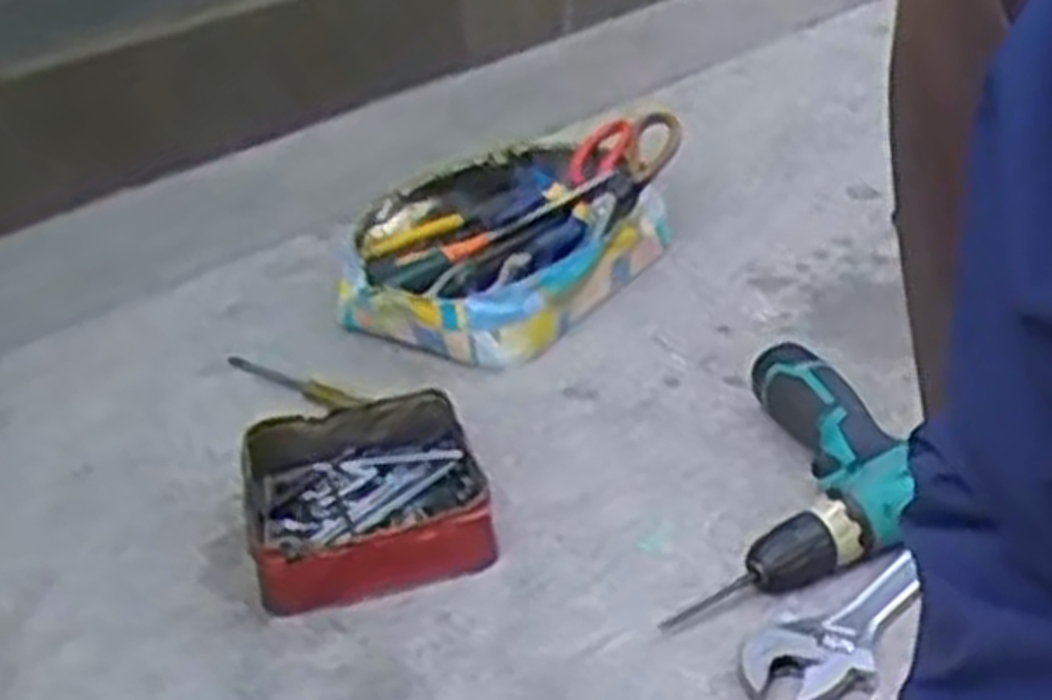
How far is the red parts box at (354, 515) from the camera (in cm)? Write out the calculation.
Endpoints: (245, 523), (486, 476)
Real size ≈ 16.5 cm
Apparent size = sqrt((486 - 245)^2 + (523 - 476)^2) = 246 px
Focal length ≈ 1370 px
Distance = focal length * real size / apparent size = 1370 * 16.5 / 246 = 91.9 cm
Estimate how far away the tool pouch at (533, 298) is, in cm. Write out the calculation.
Endpoints: (336, 311), (667, 248)
Real size ≈ 29.4 cm
Apparent size = sqrt((667 - 336)^2 + (311 - 248)^2) = 337 px
Distance = focal length * real size / apparent size = 1370 * 29.4 / 337 = 119.5 cm
